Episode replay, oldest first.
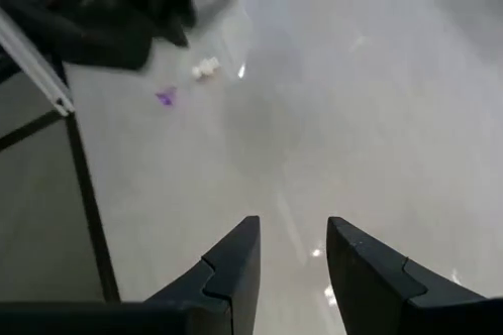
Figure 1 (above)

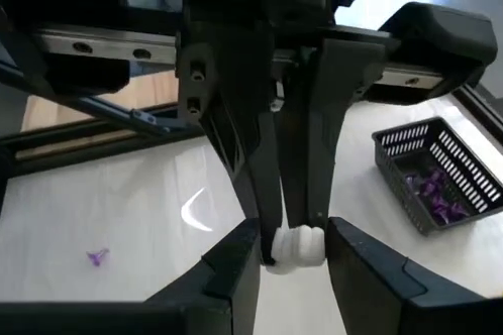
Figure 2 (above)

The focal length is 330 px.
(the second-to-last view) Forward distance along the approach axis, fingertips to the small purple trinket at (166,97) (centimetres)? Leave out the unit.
29.9

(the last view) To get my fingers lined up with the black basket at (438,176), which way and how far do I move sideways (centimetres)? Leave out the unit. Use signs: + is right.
+22.7

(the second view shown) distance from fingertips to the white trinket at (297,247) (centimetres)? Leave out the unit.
0.7

